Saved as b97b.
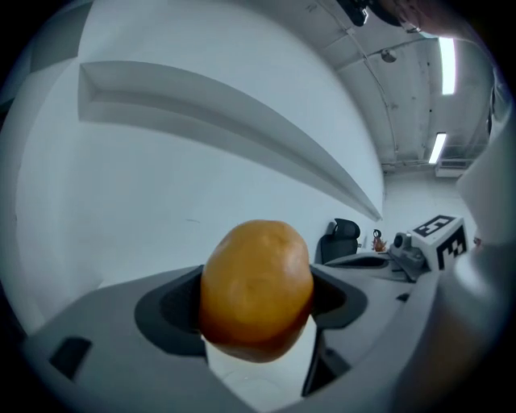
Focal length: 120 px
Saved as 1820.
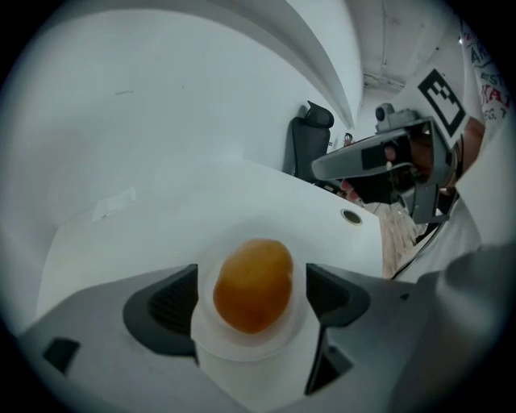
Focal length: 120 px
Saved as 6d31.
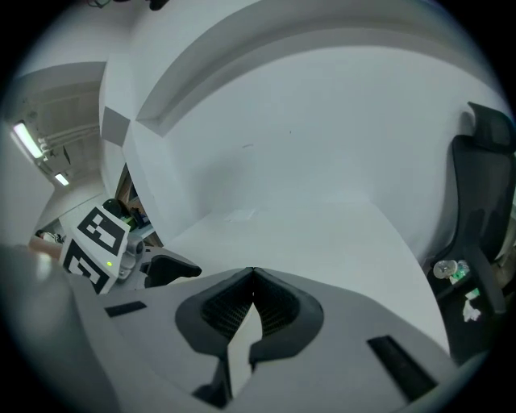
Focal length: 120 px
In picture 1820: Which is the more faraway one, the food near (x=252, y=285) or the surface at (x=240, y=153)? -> the surface at (x=240, y=153)
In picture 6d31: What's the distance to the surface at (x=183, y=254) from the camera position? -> roughly 369 mm
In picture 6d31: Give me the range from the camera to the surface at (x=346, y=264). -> roughly 196 mm
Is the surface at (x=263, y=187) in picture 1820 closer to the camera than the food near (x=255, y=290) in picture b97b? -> no
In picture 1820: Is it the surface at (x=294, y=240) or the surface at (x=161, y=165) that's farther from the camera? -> the surface at (x=161, y=165)
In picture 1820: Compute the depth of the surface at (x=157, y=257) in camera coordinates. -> roughly 146 mm
